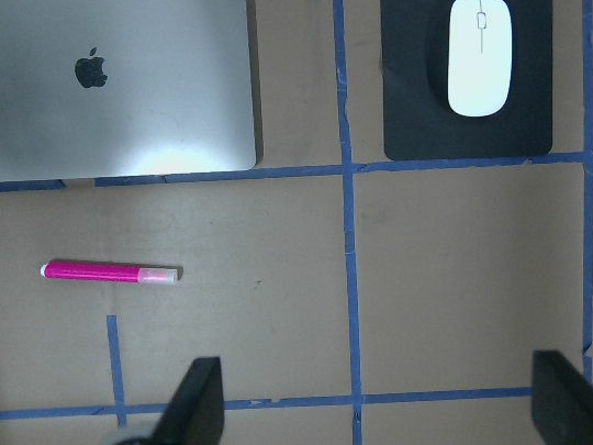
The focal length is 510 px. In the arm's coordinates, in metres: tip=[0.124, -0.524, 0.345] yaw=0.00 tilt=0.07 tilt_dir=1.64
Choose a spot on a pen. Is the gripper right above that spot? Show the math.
Pen: at (109, 273)
Spot straight below the gripper: (351, 226)
Gap right in the image ≈ -0.243 m
Gap up in the image ≈ -0.042 m
Image right, in the arm's axes = (cos(yaw), sin(yaw)) = (cos(0.00), sin(0.00)) = (1.000, 0.000)
Image up, in the arm's axes = (-sin(yaw), cos(yaw)) = (0.000, 1.000)
Move = gap right * image right + gap up * image up = -0.243 * (1.000, 0.000) + (-0.042) * (0.000, 1.000) = (-0.243, -0.042) m
Target = tip + move = (0.124, -0.524) + (-0.243, -0.042) = (-0.119, -0.566) m
Distance to move = sqrt((-0.243)^2 + (-0.042)^2) = 0.247 m
Lined up (within 0.02 m)? 0.247 >= 0.02, so no
